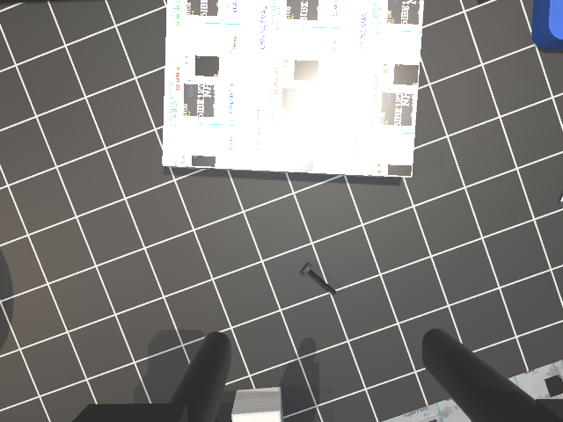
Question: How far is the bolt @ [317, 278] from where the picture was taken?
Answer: Estimated at 35.4 cm.

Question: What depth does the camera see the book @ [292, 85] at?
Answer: It's roughly 32.5 cm from the lens.

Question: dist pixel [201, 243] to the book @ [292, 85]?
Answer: Close to 16.5 cm.

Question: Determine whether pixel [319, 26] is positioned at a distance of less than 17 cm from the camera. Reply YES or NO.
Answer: NO

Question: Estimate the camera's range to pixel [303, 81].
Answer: Somewhere near 32.4 cm.

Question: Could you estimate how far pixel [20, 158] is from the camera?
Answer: Estimated at 35.5 cm.

